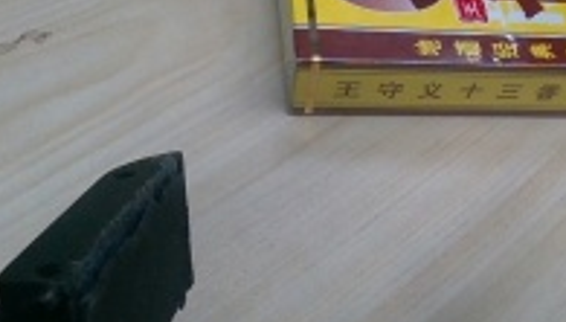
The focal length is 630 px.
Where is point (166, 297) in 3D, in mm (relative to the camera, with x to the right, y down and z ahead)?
(-16, 19, 91)

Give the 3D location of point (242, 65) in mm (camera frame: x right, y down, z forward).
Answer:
(-11, -29, 191)

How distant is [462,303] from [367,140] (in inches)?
2.07

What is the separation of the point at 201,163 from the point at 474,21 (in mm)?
85

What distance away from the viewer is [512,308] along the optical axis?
6.01 inches

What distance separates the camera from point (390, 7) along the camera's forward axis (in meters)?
0.17

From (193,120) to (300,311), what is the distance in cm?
6.2

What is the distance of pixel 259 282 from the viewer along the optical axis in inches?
6.07

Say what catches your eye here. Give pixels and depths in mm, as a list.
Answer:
- box (489, 18): 172 mm

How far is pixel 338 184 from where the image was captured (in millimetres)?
170

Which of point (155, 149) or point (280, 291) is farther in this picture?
point (155, 149)

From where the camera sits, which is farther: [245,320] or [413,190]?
[413,190]

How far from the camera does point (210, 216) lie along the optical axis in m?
0.16

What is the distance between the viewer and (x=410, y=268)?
15.8 cm

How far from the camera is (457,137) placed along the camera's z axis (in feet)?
0.59

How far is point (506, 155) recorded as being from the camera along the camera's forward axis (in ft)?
0.58

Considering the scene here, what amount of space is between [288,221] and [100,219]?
0.09 m

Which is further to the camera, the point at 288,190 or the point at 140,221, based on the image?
the point at 288,190
